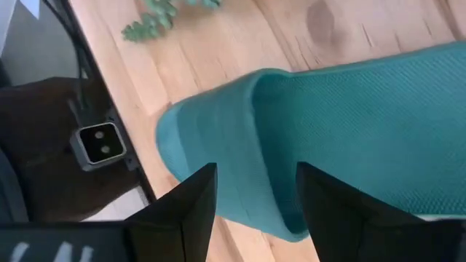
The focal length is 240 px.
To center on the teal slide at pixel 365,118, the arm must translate right.
